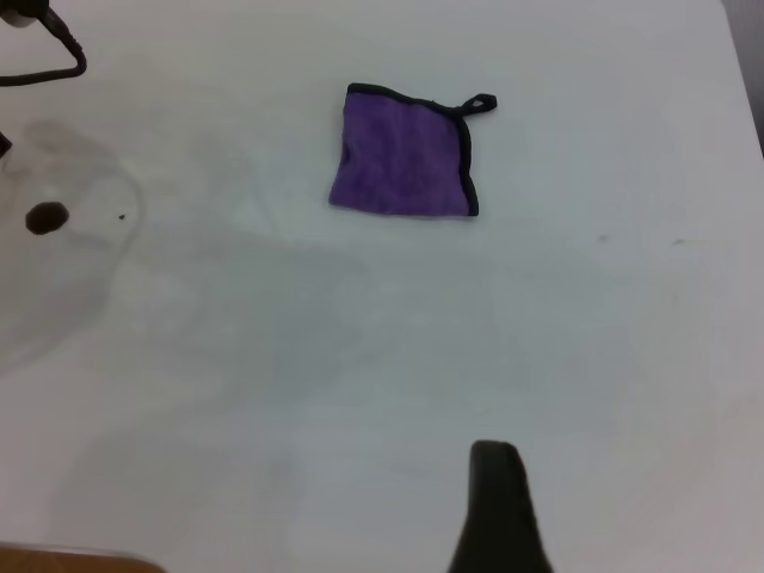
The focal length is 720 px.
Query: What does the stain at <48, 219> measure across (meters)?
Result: 0.032 meters.
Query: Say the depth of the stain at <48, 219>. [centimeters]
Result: 55.5 centimeters.
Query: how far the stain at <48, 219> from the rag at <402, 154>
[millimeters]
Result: 276 millimeters.
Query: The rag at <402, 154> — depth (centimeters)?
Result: 58.1 centimeters.
